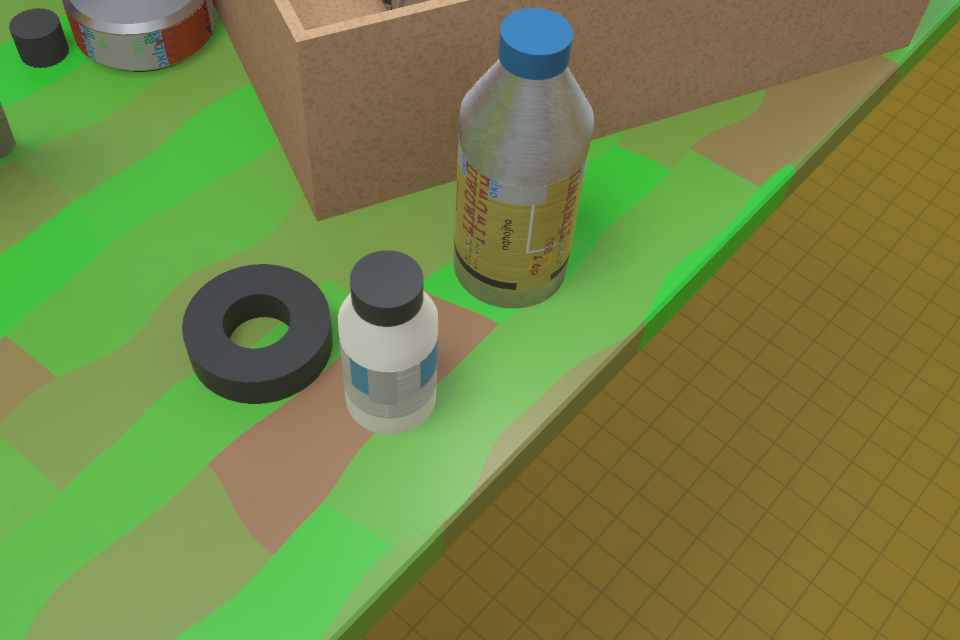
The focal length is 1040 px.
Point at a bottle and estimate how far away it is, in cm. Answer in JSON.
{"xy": [521, 165], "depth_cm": 44.9}
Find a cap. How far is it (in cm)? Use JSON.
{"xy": [39, 38], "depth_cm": 60.4}
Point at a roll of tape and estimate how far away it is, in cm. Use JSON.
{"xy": [268, 363], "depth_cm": 48.3}
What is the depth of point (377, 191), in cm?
56.2
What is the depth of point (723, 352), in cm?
151.4
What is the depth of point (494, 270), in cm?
51.0
